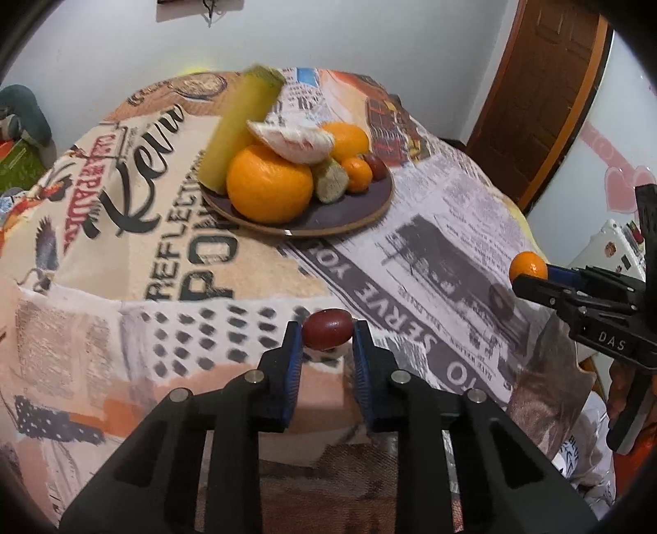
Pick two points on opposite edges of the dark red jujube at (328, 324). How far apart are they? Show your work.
Actual size ≈ 2.0 cm
Edge pixels: (328, 308), (328, 351)
Size in the image = 351 - 308 = 43 px
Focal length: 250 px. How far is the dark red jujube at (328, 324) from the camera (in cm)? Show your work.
Distance from the camera = focal length * actual size / size in the image = 250 * 2.0 / 43 = 11.6 cm
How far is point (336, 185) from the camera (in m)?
0.215
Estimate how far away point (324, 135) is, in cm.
17.2
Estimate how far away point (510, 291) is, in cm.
20.5
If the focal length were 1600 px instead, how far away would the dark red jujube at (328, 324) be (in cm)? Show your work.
Distance from the camera = focal length * actual size / size in the image = 1600 * 2.0 / 43 = 74.4 cm
